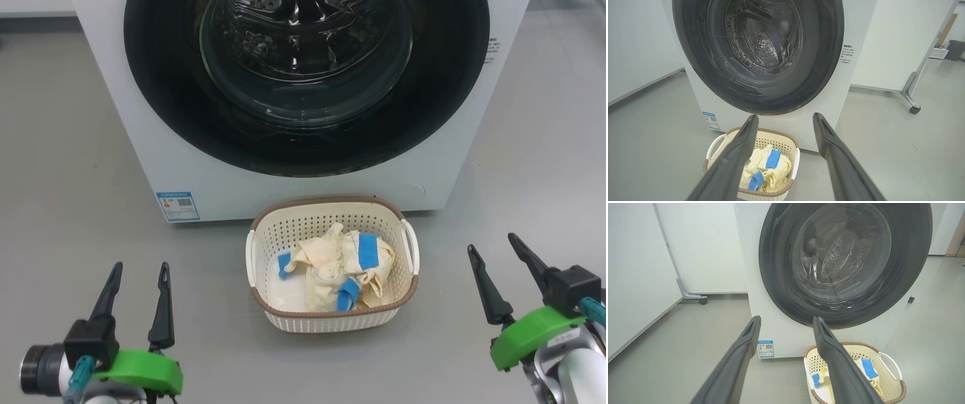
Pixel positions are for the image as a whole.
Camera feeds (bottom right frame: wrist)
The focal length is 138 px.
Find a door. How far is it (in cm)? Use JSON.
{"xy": [775, 273], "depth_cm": 40.5}
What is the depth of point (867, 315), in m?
0.47
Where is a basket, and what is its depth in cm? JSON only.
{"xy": [898, 392], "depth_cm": 38.5}
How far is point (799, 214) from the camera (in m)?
0.35
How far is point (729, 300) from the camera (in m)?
1.18
